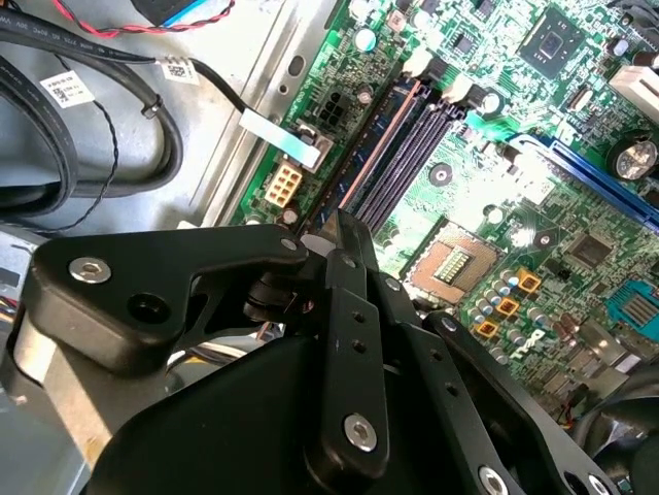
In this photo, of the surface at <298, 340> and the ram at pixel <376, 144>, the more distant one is the ram at pixel <376, 144>.
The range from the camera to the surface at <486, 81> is 7.2 inches.
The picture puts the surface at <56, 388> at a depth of 2.6 inches.
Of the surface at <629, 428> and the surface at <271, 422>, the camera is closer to the surface at <271, 422>.
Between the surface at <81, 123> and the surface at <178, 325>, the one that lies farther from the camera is the surface at <81, 123>.
